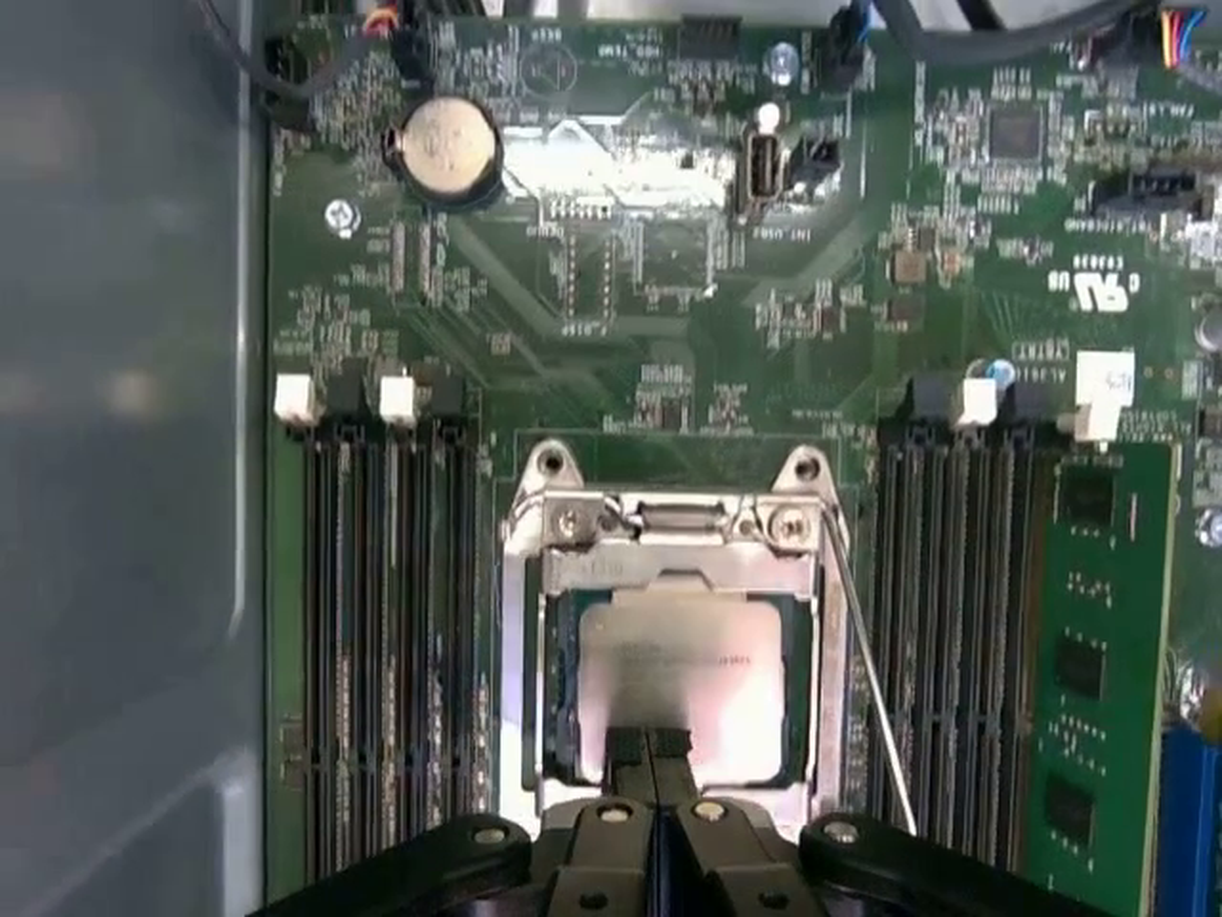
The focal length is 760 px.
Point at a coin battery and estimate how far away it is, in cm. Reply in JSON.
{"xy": [443, 144], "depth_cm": 15.8}
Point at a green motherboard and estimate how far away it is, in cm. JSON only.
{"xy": [631, 306], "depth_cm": 16.5}
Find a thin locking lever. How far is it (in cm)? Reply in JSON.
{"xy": [863, 660], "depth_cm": 16.6}
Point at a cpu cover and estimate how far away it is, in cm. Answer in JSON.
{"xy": [669, 558], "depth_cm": 16.0}
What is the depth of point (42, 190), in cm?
10.3
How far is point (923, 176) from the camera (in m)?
0.17
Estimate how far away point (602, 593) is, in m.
0.16
